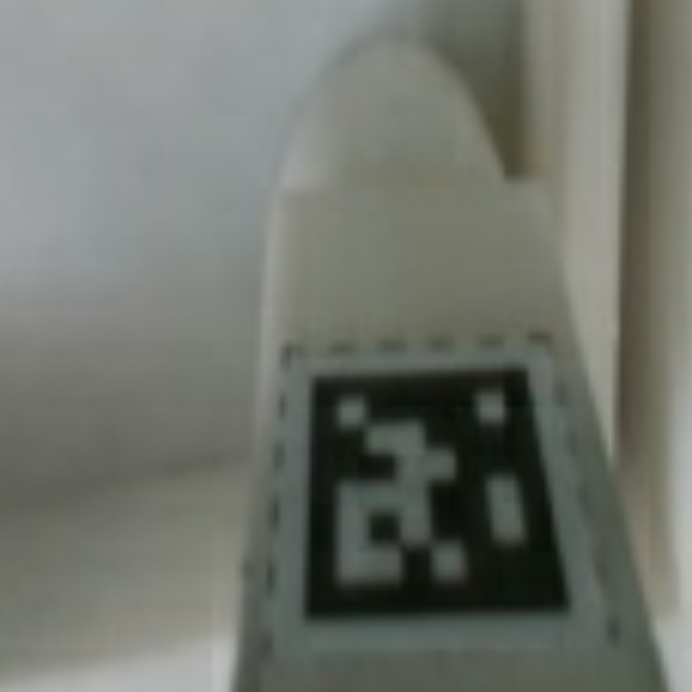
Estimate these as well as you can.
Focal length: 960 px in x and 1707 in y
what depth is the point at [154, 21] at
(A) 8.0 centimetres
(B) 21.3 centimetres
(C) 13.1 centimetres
(C)
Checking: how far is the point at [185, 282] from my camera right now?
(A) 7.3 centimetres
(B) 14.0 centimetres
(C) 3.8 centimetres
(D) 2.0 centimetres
(B)
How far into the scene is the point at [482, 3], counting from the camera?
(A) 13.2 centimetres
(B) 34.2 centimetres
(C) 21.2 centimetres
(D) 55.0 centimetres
(A)
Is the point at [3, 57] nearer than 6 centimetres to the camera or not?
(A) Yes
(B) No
(B)
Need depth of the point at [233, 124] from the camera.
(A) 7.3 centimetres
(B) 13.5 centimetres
(B)
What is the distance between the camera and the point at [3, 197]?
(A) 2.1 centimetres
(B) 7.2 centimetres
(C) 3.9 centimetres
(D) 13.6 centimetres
(D)
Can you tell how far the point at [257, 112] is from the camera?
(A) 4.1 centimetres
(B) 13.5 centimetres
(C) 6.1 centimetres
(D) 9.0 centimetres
(B)
